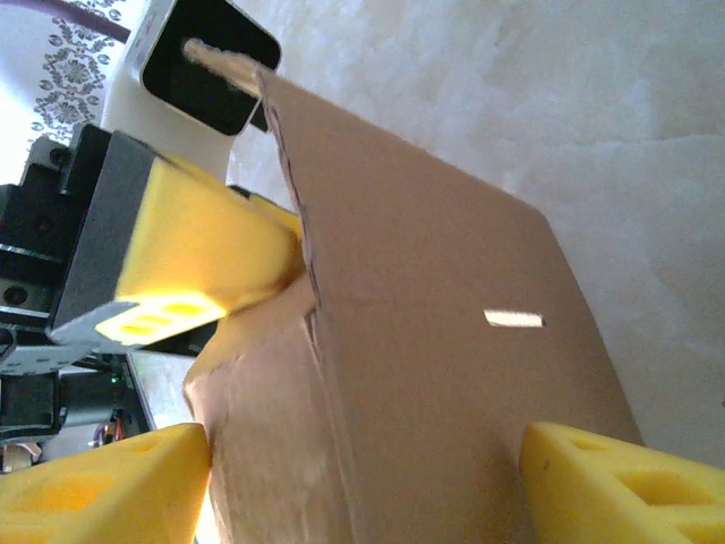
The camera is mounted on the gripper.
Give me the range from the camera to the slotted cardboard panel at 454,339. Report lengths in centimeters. 10.1
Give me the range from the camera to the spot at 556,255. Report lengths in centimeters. 18.1
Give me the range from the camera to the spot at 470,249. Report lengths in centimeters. 12.5
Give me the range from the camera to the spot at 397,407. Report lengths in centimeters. 8.1
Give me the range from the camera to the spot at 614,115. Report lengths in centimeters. 18.2
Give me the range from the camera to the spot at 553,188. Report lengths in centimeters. 19.8
